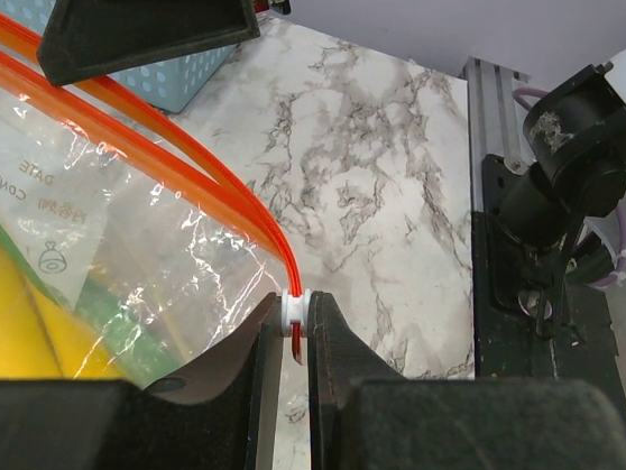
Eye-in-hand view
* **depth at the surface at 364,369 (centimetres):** 8
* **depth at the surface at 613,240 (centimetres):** 45
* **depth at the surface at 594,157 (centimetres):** 31
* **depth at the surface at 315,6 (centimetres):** 60
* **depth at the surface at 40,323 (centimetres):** 20
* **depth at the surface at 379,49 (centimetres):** 63
